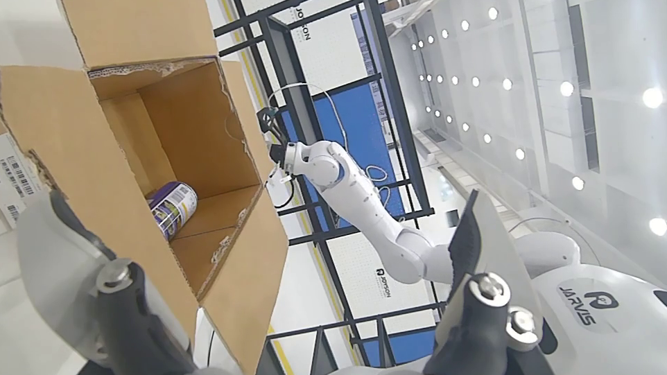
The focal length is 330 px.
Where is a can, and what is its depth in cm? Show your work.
Pixel: (173, 203)
Endpoints: (157, 191), (186, 221)
Size in the image = sqrt((186 - 157)^2 + (221 - 191)^2) = 42 px
True size ≈ 6.1 cm
Distance = focal length * true size / size in the image = 330 * 6.1 / 42 = 47.9 cm
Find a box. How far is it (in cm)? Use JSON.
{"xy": [149, 111], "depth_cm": 56.3}
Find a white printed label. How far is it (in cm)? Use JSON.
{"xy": [10, 177], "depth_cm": 29.2}
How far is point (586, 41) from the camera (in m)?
4.014
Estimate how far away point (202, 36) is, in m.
0.477
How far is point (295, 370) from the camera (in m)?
2.539
